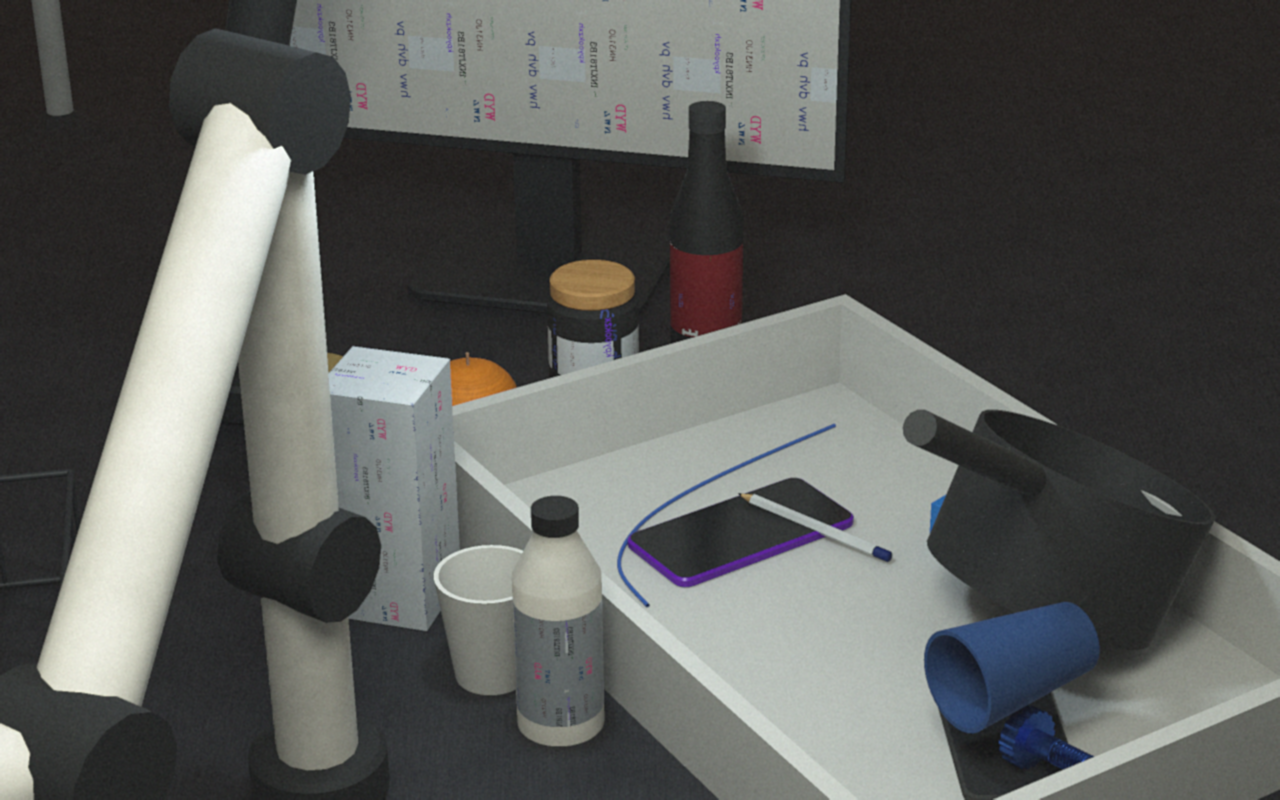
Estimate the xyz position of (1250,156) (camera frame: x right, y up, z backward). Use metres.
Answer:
(0.621, 0.248, -2.365)

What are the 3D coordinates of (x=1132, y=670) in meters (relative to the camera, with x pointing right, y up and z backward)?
(0.330, -0.181, -1.558)

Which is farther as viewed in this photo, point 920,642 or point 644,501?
point 644,501

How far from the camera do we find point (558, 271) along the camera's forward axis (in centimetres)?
185.2

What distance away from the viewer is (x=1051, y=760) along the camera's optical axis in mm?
1424

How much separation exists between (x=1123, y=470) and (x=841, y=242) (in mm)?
605

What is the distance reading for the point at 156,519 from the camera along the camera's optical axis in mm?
1094

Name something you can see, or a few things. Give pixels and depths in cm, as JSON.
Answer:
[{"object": "pot", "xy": [1060, 522], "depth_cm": 148.6}, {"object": "bottle", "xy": [705, 234], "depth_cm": 187.7}]

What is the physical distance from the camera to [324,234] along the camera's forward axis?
2213 mm

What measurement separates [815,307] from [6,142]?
987 mm

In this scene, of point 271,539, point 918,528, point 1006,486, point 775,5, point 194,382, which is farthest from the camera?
point 775,5

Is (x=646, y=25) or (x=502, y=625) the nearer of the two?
(x=502, y=625)

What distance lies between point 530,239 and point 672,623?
1.998ft

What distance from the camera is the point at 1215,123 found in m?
2.446

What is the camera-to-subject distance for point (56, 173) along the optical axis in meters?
2.353

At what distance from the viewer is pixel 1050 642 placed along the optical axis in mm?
1429

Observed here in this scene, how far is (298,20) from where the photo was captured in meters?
2.073

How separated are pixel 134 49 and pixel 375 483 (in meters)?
1.272
